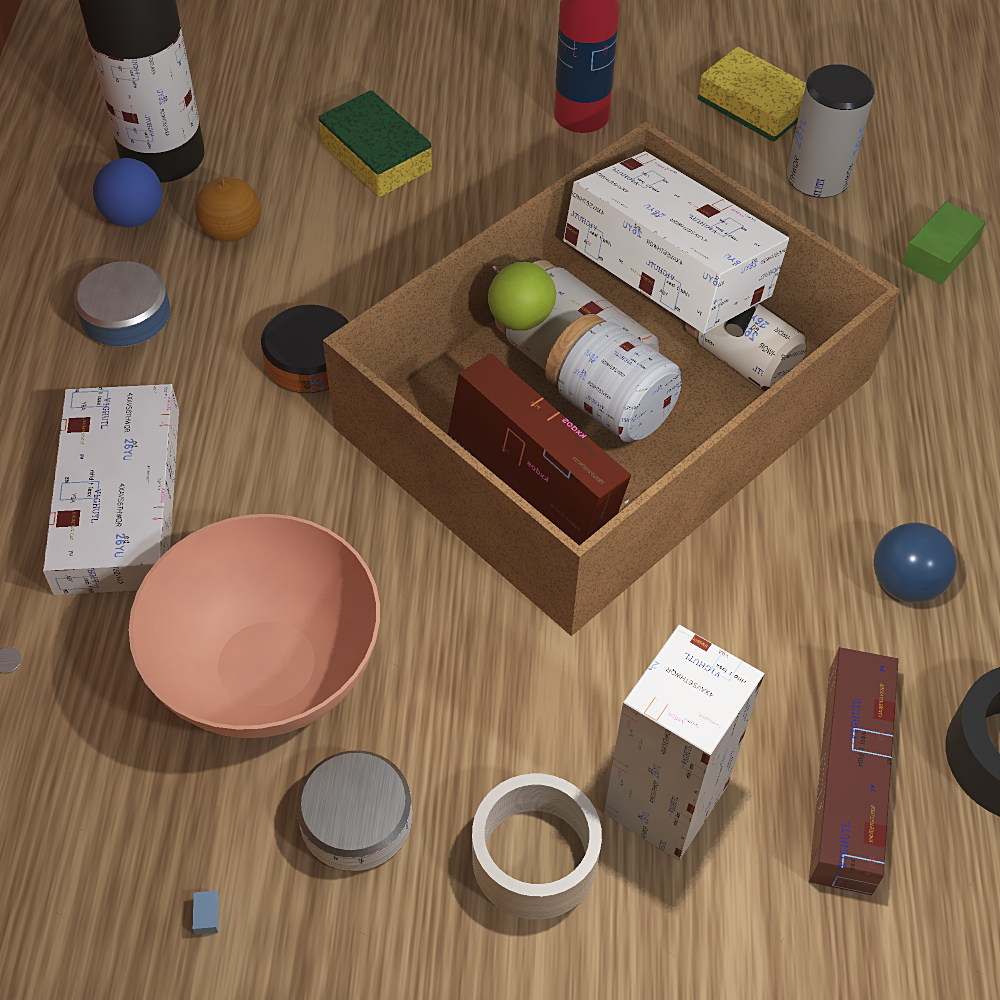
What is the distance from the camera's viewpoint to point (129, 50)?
4.540 feet

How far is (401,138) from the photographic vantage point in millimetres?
1508

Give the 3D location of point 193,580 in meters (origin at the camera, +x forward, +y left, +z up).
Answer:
(1.193, 0.248, -0.065)

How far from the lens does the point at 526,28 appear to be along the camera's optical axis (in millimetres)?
1671

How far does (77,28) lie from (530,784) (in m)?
1.061

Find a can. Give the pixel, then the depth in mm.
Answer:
(122,304), 1374 mm

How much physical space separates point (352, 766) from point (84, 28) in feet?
3.228

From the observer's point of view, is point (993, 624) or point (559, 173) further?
point (559, 173)

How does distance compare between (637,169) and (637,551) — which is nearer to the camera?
(637,551)

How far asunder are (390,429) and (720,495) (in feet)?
0.947

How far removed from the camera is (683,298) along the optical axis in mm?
1276

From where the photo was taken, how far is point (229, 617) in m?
1.212

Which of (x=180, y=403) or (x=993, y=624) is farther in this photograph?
(x=180, y=403)

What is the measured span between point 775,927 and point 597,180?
65.5cm

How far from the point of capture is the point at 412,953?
1.062 meters

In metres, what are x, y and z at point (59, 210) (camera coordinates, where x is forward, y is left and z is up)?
(1.493, 0.446, 0.293)

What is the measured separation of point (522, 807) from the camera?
1.118m

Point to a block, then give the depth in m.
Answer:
(205, 912), 1.065 m

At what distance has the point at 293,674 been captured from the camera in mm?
1187
